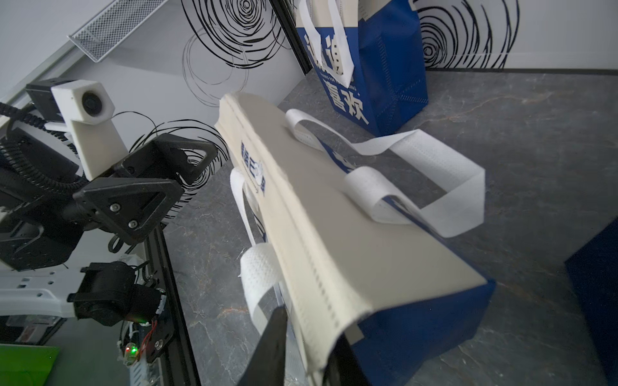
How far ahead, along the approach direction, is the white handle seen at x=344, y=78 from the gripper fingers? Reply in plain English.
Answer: The approach depth from the fingertips to the white handle seen at x=344, y=78 is about 34.3 centimetres.
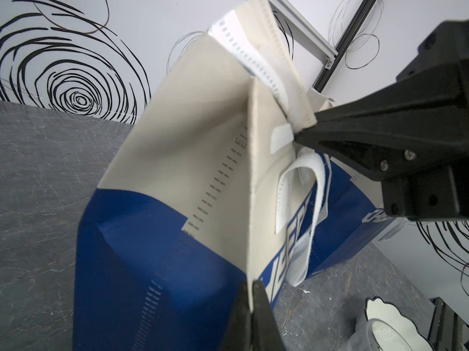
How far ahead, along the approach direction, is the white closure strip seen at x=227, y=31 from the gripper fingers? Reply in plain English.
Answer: The approach depth from the fingertips to the white closure strip seen at x=227, y=31 is about 3.1 centimetres.
